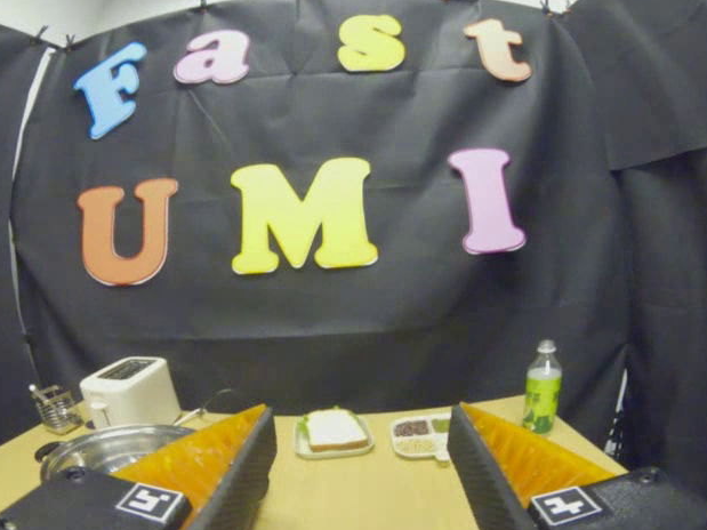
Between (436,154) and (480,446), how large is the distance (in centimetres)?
89.3

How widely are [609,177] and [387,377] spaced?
34.99 inches

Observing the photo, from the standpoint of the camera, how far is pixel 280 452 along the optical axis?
59.9 cm

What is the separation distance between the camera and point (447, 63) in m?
0.90

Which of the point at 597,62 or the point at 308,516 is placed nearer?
the point at 308,516

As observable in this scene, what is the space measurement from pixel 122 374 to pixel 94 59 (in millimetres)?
1085

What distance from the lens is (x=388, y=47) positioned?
2.970 feet

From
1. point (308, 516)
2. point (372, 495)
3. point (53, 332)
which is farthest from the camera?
point (53, 332)

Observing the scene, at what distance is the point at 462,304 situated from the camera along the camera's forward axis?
878 mm

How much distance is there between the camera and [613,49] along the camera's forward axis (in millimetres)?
683

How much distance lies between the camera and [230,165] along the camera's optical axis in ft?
2.88

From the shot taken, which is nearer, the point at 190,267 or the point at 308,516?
the point at 308,516

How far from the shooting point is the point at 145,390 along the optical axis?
1.958 ft

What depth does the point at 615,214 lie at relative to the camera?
0.83 metres

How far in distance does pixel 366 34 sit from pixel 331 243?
73.6 centimetres

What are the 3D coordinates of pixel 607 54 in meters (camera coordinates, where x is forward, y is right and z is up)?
(0.723, 0.756, 0.727)

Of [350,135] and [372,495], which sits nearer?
[372,495]

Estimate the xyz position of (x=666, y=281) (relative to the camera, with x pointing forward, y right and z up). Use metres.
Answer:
(0.661, 0.770, -0.042)

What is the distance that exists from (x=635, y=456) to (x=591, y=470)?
1114 mm

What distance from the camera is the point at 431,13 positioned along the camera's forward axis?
910 millimetres

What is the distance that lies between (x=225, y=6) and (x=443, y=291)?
1252 mm

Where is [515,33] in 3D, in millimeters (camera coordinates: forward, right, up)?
(883, 521, 859)

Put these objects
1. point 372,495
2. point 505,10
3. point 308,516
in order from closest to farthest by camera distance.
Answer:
point 308,516
point 372,495
point 505,10
